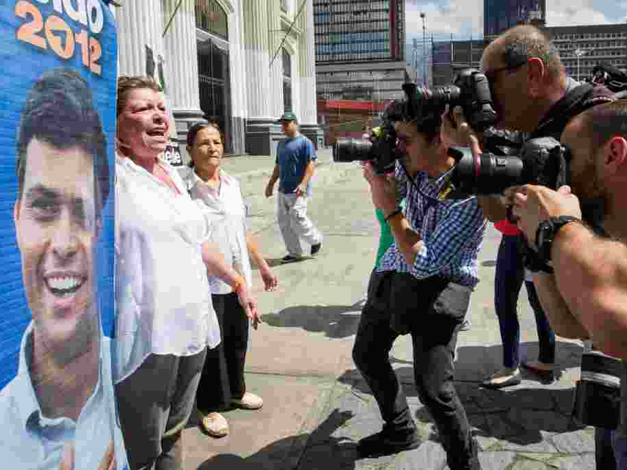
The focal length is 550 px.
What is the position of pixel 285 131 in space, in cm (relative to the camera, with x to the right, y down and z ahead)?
(-35, -129, 677)

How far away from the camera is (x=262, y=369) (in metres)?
3.62

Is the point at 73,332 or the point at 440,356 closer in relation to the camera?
the point at 73,332

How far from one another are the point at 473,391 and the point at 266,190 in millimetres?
4478

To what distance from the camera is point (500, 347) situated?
3.85 metres

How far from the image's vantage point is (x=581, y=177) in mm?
1196

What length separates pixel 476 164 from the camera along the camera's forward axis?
137cm

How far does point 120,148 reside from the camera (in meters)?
1.91

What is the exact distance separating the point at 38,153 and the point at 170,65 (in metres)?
11.6

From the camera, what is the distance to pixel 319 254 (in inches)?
276

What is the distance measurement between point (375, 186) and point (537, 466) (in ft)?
4.83

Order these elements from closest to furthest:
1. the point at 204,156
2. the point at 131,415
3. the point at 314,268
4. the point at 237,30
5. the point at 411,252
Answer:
the point at 131,415, the point at 411,252, the point at 204,156, the point at 314,268, the point at 237,30

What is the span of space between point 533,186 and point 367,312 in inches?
52.2

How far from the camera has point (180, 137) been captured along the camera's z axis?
11430 millimetres

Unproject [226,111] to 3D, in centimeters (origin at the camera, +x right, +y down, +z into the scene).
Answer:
(-294, -418, 1854)

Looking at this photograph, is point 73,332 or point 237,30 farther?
point 237,30

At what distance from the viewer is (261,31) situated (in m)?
18.2

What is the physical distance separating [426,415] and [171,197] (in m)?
1.87

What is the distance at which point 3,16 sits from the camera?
97 cm

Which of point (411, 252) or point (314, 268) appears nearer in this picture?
point (411, 252)

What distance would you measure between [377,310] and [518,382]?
138 centimetres

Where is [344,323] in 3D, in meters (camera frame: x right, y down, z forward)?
(0.26, 0.72, 4.48)

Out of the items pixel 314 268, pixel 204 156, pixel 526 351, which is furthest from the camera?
pixel 314 268
